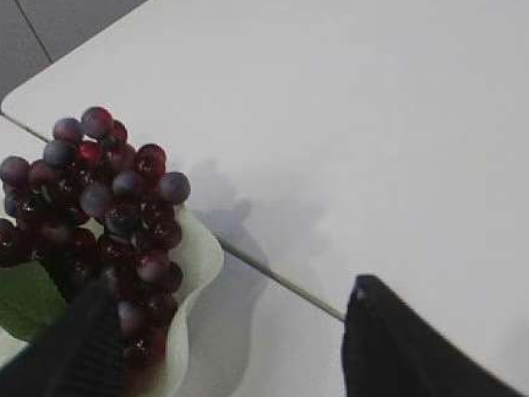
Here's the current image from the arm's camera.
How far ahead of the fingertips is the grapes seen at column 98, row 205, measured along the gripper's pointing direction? Approx. 19.5 cm.
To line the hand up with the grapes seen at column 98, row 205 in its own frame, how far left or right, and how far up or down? Move 6.8 cm left and 8.2 cm down.
